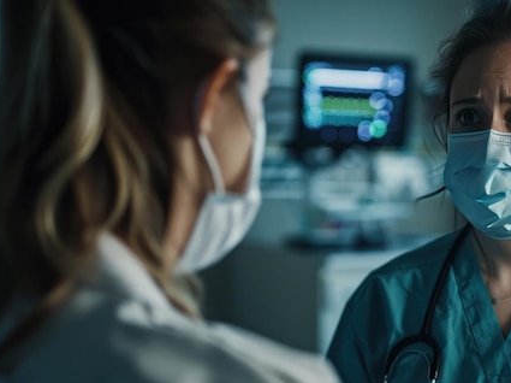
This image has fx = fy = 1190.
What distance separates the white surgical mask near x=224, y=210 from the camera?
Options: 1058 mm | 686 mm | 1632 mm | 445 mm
1058 mm
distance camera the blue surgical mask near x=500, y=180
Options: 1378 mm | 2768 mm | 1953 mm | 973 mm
1378 mm
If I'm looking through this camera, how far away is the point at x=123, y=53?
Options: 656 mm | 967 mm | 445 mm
967 mm
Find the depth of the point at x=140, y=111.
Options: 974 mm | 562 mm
974 mm
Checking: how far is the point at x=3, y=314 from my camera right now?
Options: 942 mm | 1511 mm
942 mm
